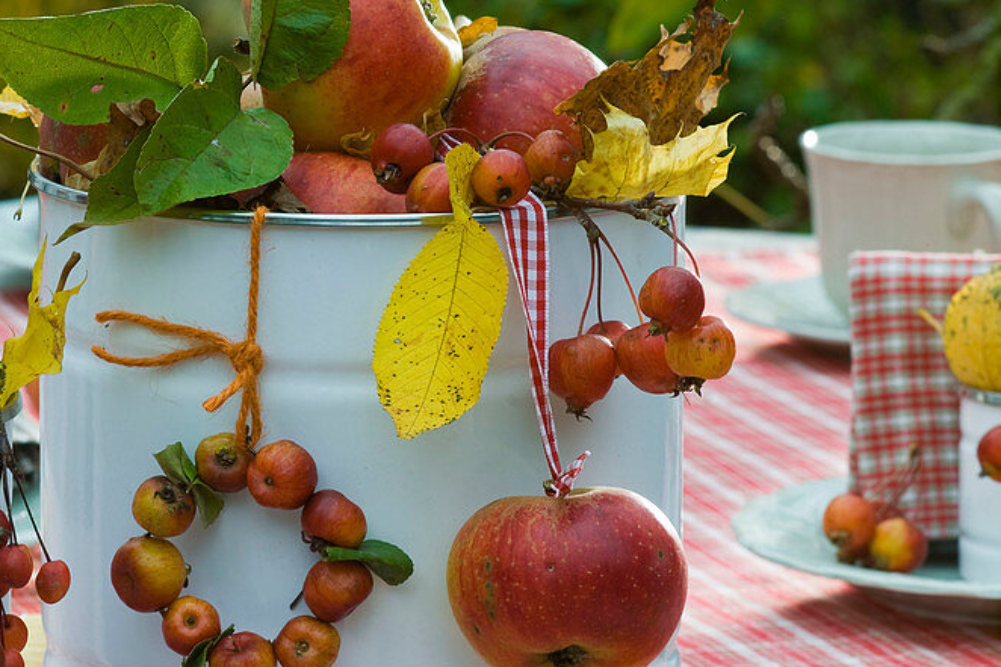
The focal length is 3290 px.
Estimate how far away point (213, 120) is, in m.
1.06
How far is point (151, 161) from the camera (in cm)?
105.6
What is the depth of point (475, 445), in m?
1.10
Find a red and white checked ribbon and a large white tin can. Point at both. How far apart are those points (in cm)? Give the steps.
Red and white checked ribbon: pixel (539, 322), depth ≈ 107.0 cm
Large white tin can: pixel (257, 558), depth ≈ 110.3 cm
Offset across the image ≈ 11.9 cm
Depth offset = 110.3 - 107.0 = 3.3 cm
Straight-line distance = √(offset across the image² + depth offset²) = √(11.9² + 3.3²) = 12.3 cm
